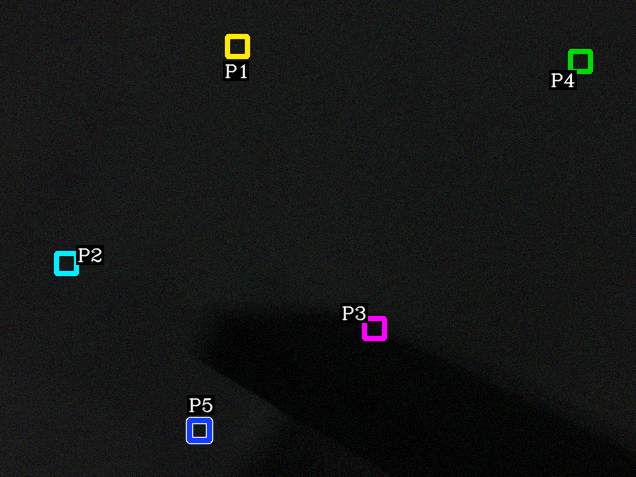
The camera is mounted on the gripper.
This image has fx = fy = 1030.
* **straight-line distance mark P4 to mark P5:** 8 inches
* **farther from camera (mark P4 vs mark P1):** mark P1
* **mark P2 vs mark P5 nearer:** mark P5
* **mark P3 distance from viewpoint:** 15 inches
